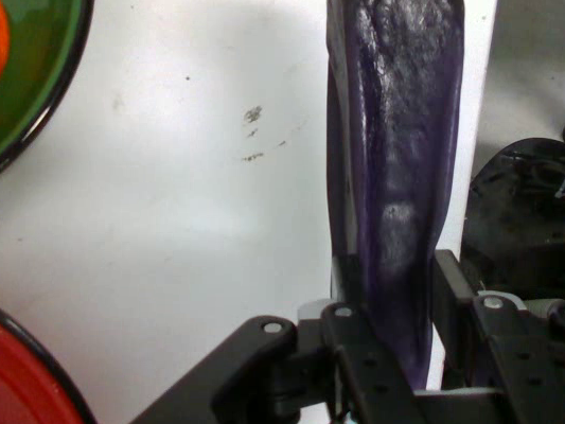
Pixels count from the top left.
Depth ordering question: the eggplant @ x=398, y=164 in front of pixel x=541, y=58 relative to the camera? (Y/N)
Y
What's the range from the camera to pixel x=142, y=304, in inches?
approximately 10.8 inches
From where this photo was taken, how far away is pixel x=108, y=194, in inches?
approximately 11.0 inches
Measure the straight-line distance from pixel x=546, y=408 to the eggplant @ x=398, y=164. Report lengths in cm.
approximately 8.8 centimetres
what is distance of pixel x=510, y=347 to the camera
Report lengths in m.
approximately 0.123 metres
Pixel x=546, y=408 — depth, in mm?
approximately 102 millimetres
